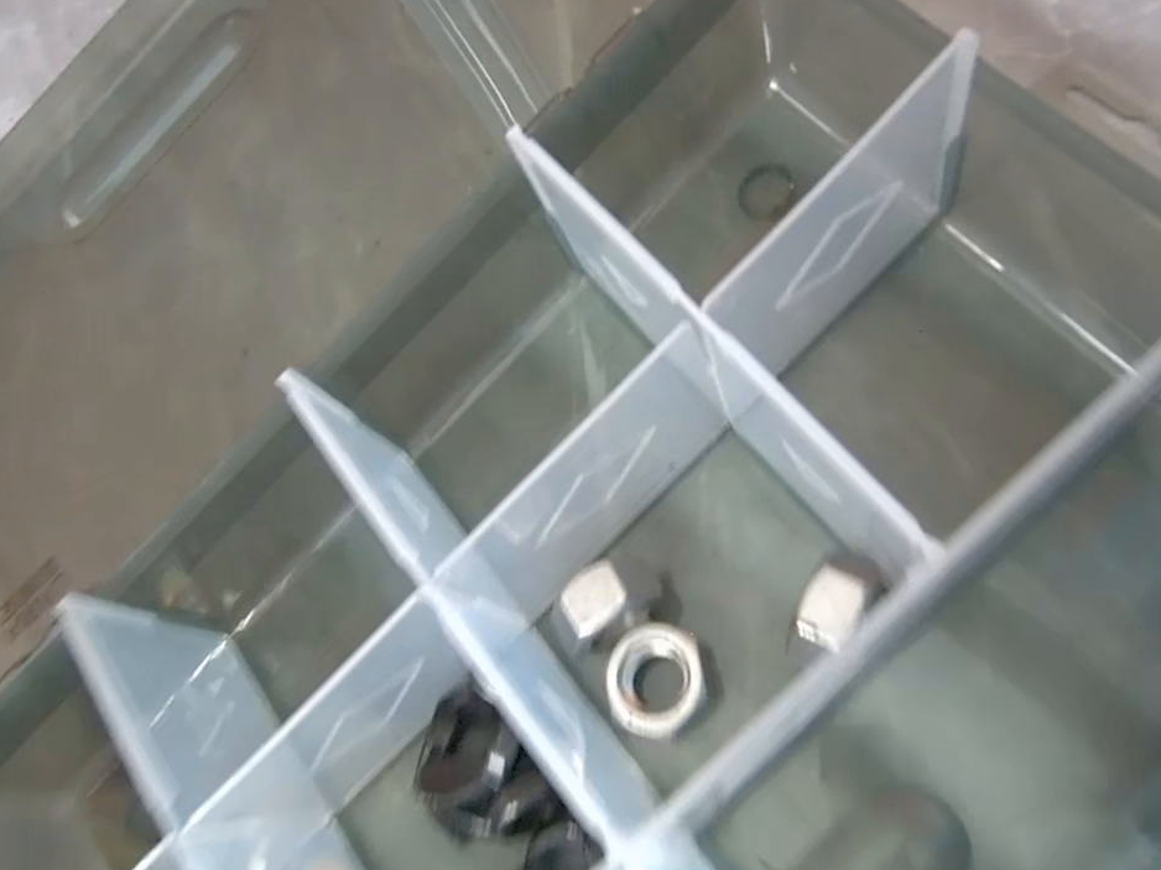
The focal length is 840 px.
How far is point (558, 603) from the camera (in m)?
0.213
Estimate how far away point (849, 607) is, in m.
0.175
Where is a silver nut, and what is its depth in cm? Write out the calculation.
Location: (609, 598)
Edge pixels: (560, 626), (655, 570)
Span in pixels = sqrt((655 - 560)**2 + (626 - 570)**2) = 110 px
Actual span ~ 2.6 cm
Depth = focal length * actual span / span in pixels = 840 * 2.6 / 110 = 19.9 cm
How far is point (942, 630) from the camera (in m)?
0.190
